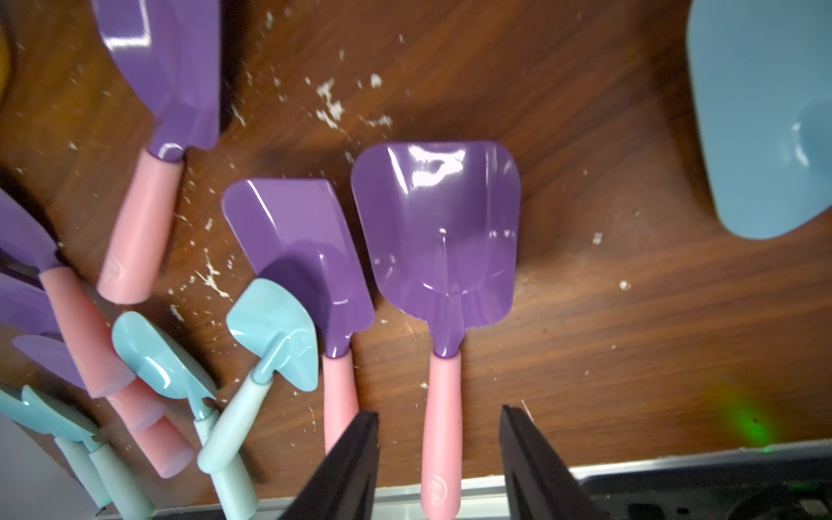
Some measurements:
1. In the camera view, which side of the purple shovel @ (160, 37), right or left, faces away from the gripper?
left
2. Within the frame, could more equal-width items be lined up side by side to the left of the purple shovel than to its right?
no
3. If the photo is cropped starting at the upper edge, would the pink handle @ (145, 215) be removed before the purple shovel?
no
